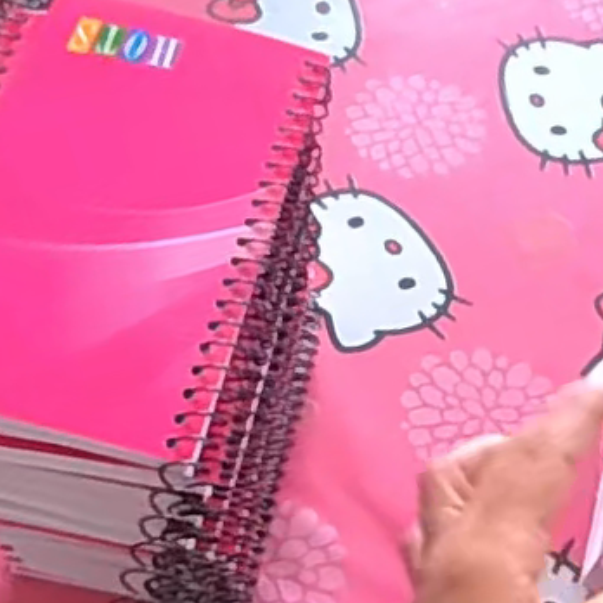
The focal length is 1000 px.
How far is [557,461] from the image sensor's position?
288 millimetres

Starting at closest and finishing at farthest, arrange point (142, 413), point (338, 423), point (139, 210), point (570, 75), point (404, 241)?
1. point (142, 413)
2. point (139, 210)
3. point (338, 423)
4. point (404, 241)
5. point (570, 75)

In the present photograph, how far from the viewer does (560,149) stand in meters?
0.489

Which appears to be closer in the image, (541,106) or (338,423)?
(338,423)

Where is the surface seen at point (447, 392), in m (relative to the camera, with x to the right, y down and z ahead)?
(0.062, 0.039, 0.423)

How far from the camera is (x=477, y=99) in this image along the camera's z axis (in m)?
0.506

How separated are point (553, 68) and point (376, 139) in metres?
0.102

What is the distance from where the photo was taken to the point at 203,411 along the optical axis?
0.235m

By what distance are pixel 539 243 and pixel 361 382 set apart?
0.111m

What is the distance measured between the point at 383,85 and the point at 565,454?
0.895ft

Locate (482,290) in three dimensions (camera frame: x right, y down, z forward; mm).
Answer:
(81, -5, 448)

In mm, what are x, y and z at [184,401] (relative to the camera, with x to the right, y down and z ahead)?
(-27, 23, 234)

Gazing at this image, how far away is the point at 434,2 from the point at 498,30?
0.038 metres

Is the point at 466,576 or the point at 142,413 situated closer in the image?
the point at 142,413

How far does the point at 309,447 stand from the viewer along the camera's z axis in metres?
0.406

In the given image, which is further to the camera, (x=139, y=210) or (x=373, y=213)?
(x=373, y=213)

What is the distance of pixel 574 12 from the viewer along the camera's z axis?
53.0 centimetres

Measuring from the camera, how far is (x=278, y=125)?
0.908ft

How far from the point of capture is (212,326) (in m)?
0.245

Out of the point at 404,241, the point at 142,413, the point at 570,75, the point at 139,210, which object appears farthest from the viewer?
the point at 570,75

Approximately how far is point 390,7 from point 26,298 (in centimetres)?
34.8

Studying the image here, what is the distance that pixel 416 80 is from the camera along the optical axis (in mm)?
514

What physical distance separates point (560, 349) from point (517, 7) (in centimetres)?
20.2
